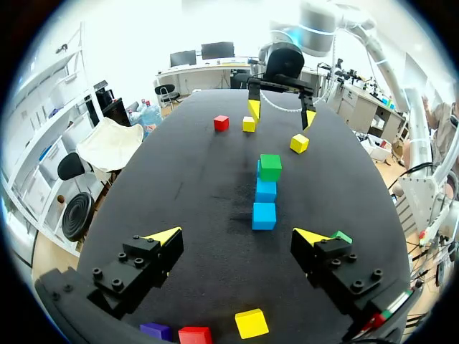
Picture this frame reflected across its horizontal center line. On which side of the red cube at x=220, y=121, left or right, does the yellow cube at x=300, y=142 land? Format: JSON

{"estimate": "right"}

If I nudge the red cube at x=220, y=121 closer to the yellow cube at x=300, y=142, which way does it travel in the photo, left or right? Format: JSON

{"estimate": "right"}

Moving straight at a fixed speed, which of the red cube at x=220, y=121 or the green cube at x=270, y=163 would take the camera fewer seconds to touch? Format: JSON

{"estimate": "the green cube"}

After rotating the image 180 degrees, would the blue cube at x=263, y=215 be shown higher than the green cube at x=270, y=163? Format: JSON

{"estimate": "yes"}

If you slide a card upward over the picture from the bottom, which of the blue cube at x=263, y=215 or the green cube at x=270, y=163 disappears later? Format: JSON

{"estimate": "the green cube"}

